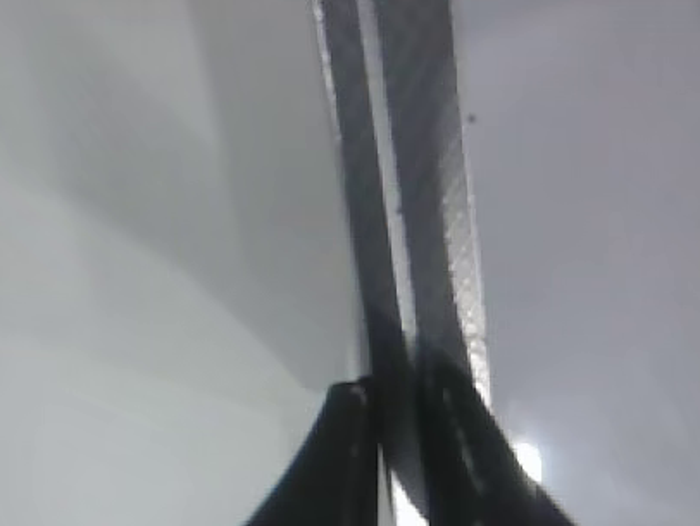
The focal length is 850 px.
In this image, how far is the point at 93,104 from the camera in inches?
5.63

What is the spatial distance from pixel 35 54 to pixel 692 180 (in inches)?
4.37

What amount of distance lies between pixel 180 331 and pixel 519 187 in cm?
6.9

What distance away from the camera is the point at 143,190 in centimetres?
15.0

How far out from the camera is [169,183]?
0.149 meters

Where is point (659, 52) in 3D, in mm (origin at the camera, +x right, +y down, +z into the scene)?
(49, -34, 132)

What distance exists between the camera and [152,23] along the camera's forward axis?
13.8cm

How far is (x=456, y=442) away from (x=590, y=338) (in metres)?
0.068

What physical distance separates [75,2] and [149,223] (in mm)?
39

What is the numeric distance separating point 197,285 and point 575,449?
0.080m

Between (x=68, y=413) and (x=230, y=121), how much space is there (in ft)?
0.220

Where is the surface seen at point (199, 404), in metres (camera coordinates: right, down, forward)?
(-0.029, 0.027, 0.168)

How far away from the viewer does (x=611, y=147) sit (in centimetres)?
13.9

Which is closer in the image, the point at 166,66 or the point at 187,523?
the point at 166,66

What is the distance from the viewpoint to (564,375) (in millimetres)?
160

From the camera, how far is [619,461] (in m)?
0.169

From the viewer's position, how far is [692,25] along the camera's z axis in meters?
0.131

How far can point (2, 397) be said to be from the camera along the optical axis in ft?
0.546

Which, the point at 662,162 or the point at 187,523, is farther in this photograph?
the point at 187,523

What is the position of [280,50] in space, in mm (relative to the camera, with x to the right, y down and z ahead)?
(-11, -35, 138)

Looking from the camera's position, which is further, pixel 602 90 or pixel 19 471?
pixel 19 471
